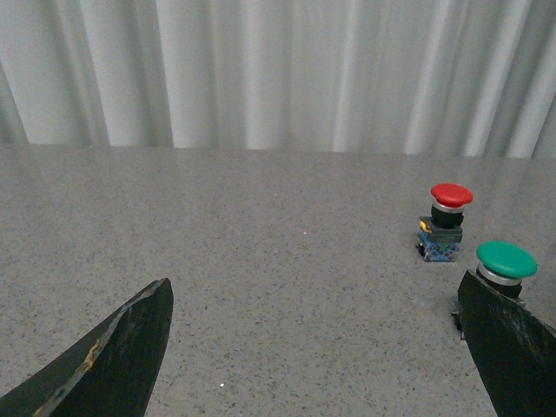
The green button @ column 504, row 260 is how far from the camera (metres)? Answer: 0.245
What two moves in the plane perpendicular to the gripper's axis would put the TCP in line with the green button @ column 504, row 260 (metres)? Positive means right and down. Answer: (0.153, 0.082)
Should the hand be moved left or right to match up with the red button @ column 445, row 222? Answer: right
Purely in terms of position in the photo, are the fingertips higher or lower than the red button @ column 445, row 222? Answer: lower
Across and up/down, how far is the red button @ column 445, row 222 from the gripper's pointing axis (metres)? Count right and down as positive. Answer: (0.158, 0.111)
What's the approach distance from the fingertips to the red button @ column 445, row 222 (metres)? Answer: 0.216
